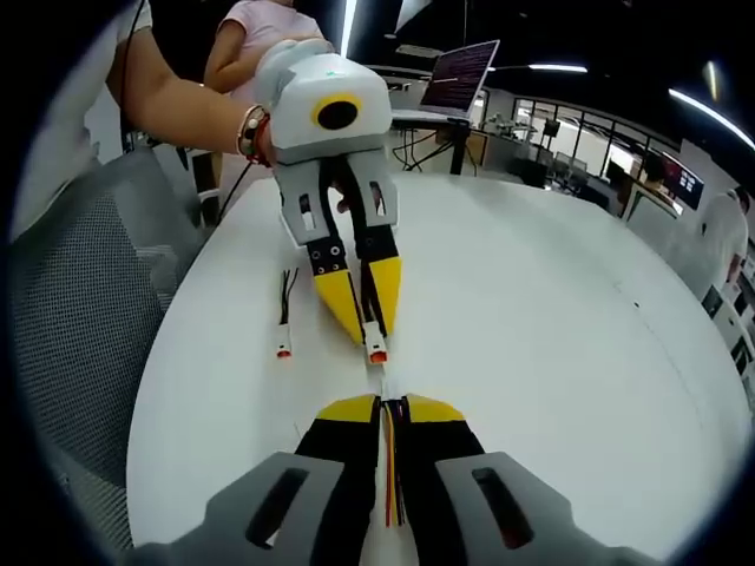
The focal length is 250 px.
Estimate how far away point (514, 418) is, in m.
0.13
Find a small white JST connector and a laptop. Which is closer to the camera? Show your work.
Small white JST connector: at (373, 336), depth: about 15.5 cm
Laptop: at (450, 94), depth: about 50.7 cm
Depths: 15.5 < 50.7
Closer to the camera: small white JST connector
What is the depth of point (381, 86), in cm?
9.6
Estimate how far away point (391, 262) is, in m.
0.16
